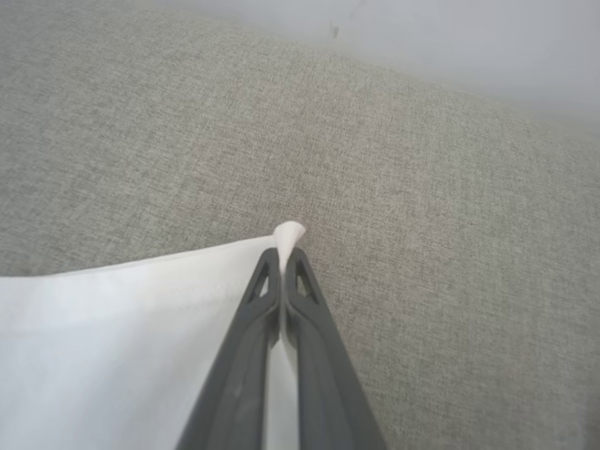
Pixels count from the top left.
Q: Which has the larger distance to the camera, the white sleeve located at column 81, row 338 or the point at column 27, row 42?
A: the point at column 27, row 42
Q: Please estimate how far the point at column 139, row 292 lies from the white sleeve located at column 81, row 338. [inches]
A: roughly 0.8 inches
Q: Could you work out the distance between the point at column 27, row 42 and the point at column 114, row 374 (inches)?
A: roughly 6.5 inches
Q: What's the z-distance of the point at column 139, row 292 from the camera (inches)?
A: roughly 4.0 inches
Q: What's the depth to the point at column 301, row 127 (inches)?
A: roughly 5.6 inches
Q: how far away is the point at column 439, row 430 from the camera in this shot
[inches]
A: roughly 4.0 inches
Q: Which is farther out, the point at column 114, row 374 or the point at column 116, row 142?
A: the point at column 116, row 142
